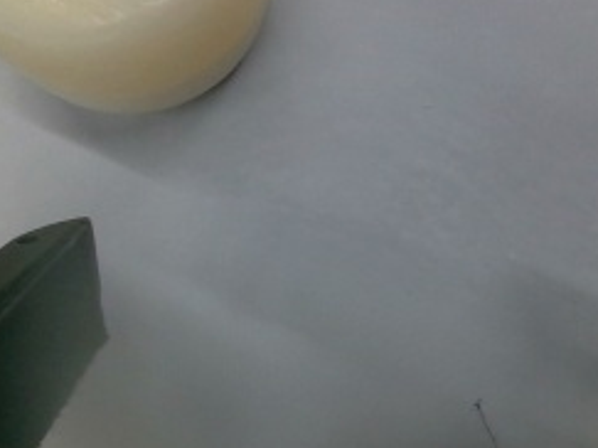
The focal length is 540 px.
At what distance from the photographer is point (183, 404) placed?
0.122m

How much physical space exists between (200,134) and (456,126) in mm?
62

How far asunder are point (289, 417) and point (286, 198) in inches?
1.94

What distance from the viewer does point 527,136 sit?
12.4cm

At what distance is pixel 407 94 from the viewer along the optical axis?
0.419ft

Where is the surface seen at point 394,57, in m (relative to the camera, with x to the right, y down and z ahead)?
(0.024, -0.041, 0.129)

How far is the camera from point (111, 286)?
0.127m

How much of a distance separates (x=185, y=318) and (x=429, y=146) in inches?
2.74

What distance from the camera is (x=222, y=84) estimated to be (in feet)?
0.432

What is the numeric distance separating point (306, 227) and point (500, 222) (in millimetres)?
45

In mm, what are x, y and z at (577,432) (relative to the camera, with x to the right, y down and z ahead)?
(60, 45, 115)

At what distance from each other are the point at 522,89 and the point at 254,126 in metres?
0.065

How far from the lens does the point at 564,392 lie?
0.382ft

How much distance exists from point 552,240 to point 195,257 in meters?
0.082

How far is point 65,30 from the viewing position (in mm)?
97

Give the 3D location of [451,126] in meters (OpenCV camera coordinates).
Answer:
(0.036, -0.023, 0.126)

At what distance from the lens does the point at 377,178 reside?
126 mm

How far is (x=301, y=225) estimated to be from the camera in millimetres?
125
